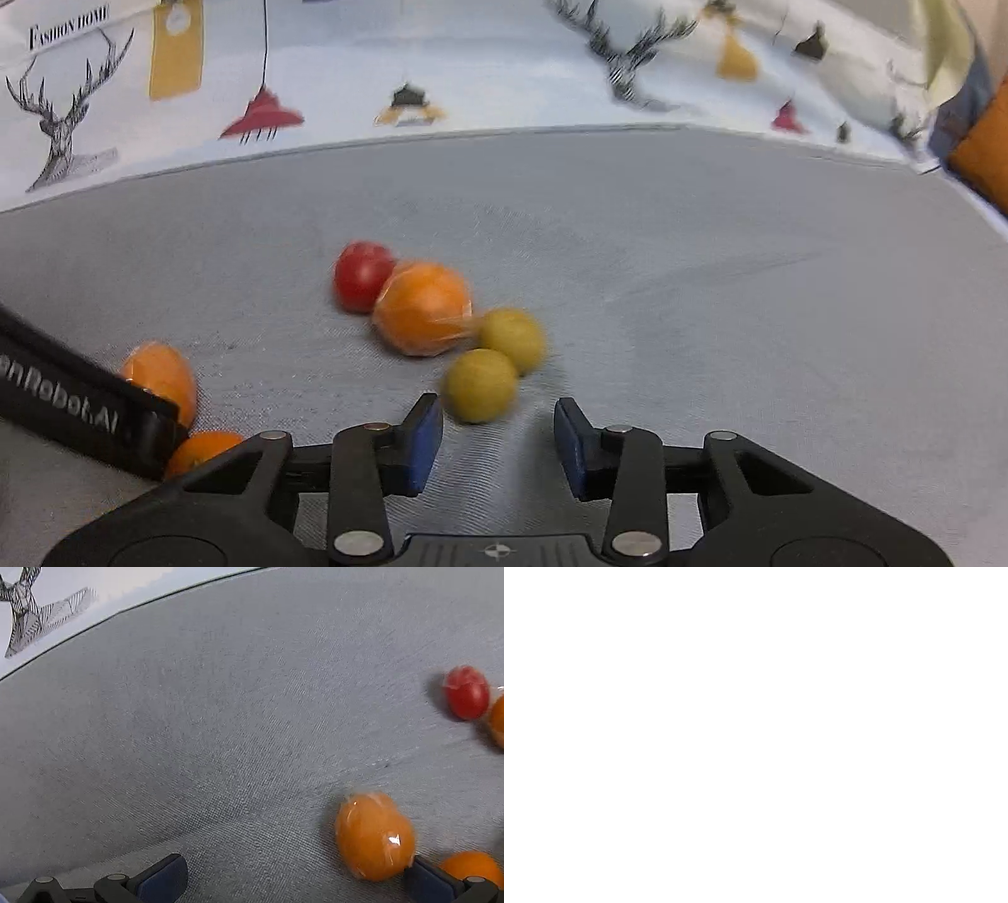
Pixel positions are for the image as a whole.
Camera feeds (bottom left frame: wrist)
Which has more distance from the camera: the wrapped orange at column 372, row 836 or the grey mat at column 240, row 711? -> grey mat
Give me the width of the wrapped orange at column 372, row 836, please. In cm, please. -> 3.3
